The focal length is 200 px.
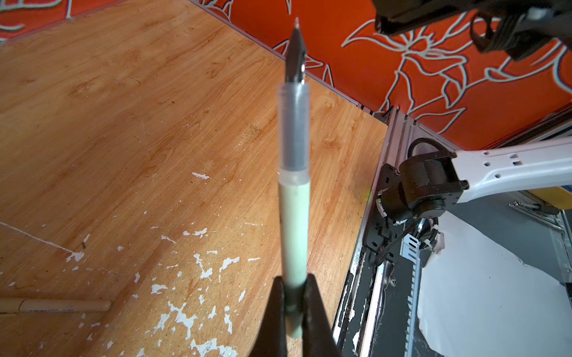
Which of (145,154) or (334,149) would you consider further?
(334,149)

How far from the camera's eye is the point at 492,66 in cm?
43.8

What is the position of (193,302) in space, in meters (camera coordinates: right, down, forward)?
(-0.129, 0.163, 0.266)

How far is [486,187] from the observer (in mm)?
274

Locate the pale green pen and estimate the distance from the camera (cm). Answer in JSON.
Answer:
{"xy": [294, 216], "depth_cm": 7.3}

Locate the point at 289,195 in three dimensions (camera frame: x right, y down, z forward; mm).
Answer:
(0, 8, 71)

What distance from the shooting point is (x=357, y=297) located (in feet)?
1.073

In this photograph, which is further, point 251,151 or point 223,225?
point 251,151

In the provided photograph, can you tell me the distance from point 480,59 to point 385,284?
0.493 m

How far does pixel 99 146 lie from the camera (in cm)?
32.1

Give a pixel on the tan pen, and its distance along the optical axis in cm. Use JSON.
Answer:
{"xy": [62, 305], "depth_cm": 22.6}

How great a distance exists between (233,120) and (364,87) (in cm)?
40.2

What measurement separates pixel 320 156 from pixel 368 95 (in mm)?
305

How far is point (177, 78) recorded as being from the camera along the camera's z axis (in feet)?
1.386

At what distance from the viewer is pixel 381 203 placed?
39.8cm

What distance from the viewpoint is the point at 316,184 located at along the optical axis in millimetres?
399

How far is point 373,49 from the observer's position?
1.693ft

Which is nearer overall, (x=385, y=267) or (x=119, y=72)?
(x=385, y=267)

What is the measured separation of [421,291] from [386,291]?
0.234ft
